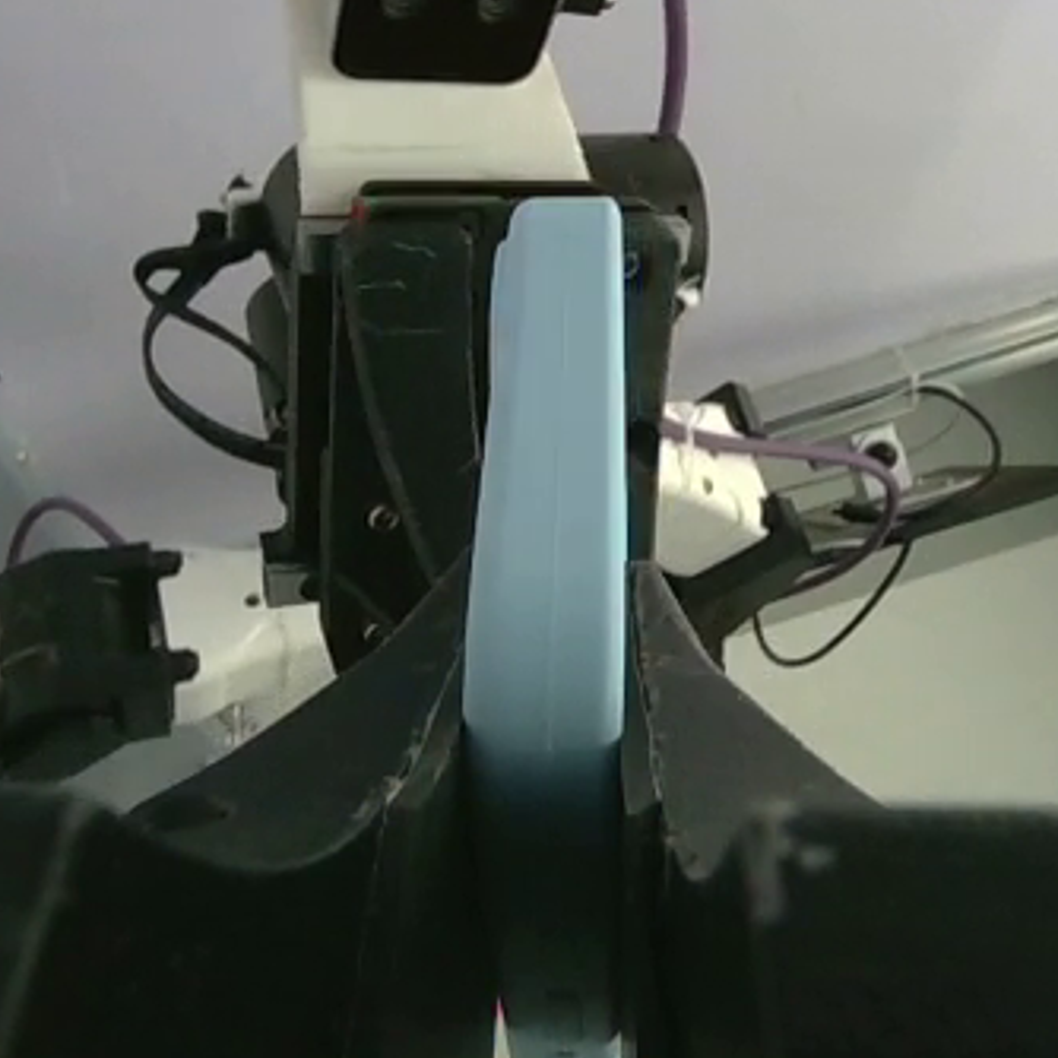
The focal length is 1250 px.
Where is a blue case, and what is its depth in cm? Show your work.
Location: (552, 454)
Endpoints: (463, 692), (622, 690)
Size in the image = sqrt((622 - 463)^2 + (692 - 690)^2) = 159 px
Real size: about 1.2 cm
Depth = focal length * real size / size in the image = 1250 * 1.2 / 159 = 9.4 cm
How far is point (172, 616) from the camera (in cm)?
52.6
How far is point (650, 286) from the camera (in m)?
0.244
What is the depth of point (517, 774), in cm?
8.8
